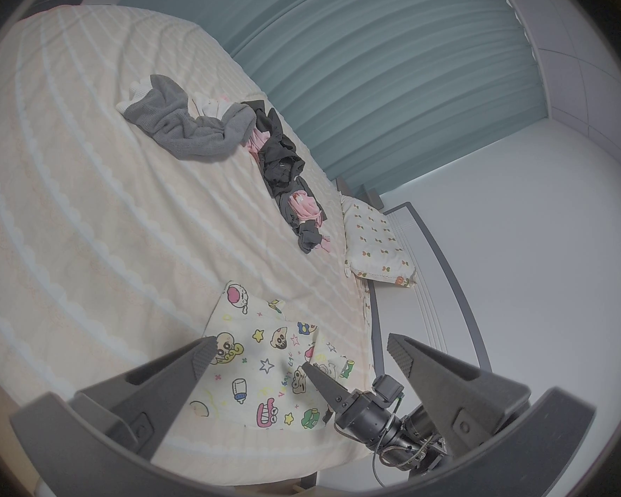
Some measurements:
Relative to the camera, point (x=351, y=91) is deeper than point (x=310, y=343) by 688 millimeters.
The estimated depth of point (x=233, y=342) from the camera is 215 millimeters.
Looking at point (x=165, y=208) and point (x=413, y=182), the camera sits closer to point (x=165, y=208).
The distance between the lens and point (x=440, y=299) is 731 millimeters.
